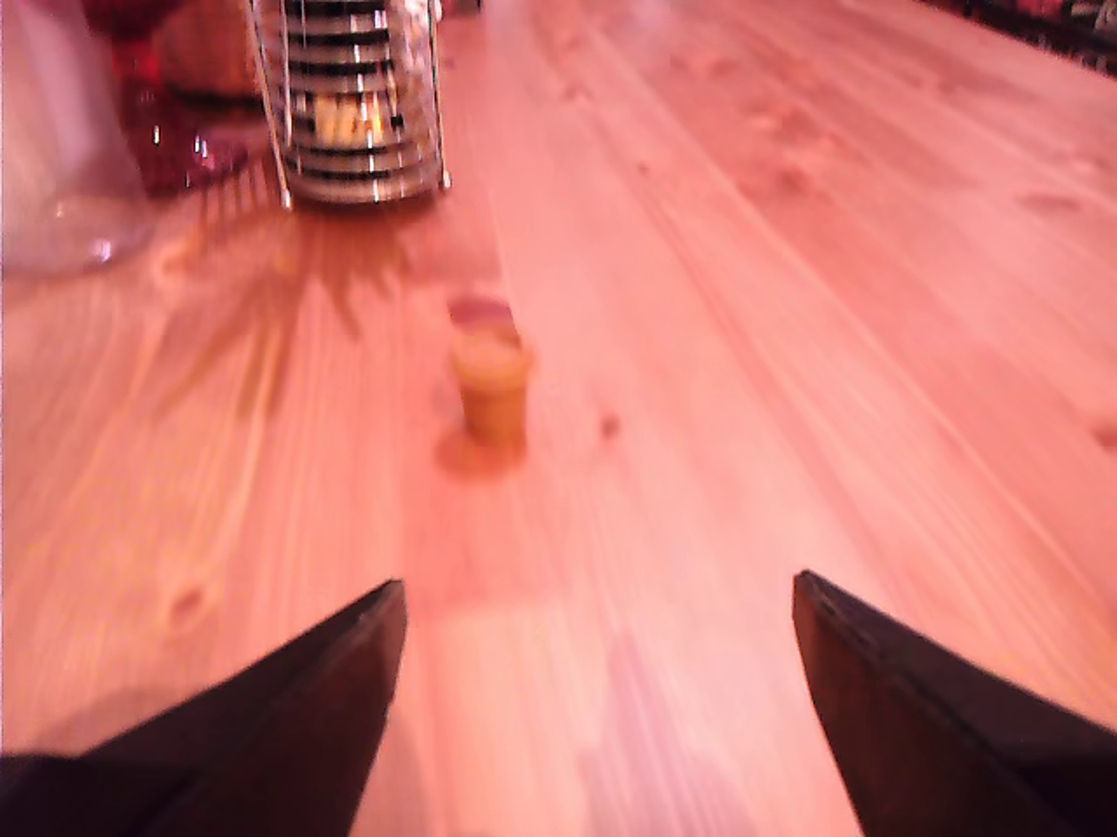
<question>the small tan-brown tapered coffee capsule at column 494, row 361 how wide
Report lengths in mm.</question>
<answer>Just about 21mm.</answer>
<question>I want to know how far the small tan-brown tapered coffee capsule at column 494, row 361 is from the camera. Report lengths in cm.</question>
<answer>Estimated at 24.6cm.</answer>
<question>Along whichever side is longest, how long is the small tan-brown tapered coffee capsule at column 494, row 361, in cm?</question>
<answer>It measures roughly 4.1cm.</answer>
